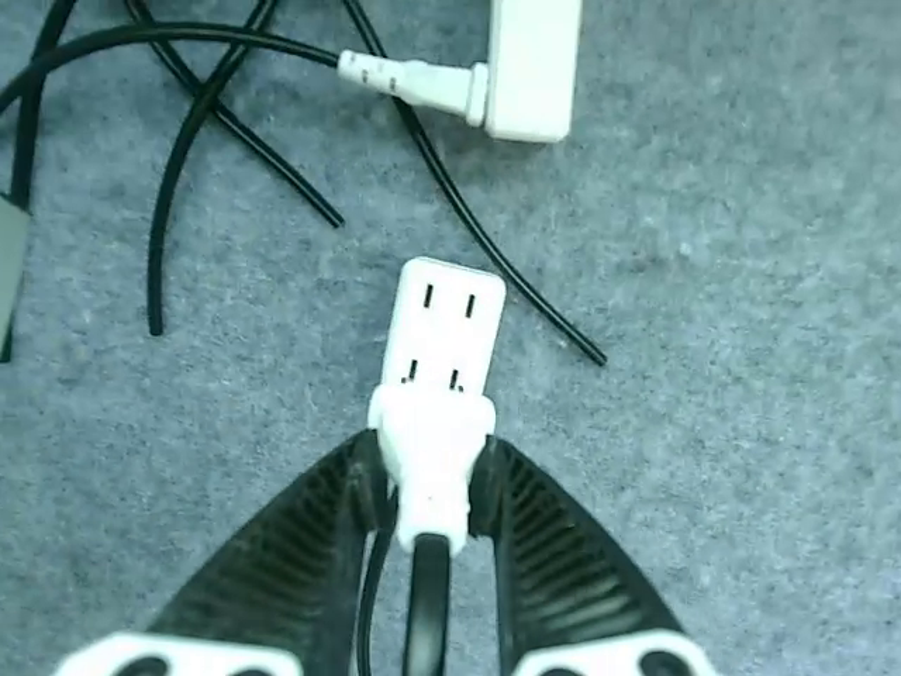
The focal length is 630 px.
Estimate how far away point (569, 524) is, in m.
0.101
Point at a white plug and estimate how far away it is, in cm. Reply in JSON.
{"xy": [432, 430], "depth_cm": 12.4}
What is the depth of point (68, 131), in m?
0.189
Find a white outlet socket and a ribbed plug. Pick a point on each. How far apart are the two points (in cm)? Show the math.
White outlet socket: pixel (446, 328), depth ≈ 17.2 cm
Ribbed plug: pixel (416, 85), depth ≈ 15.9 cm
Gap in the image plane ≈ 6.1 cm
Depth gap = 17.2 - 15.9 = 1.3 cm
Straight-line distance = √(gap in the image plane² + depth gap²) = √(6.1² + 1.3²) = 6.2 cm
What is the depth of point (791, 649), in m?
0.212
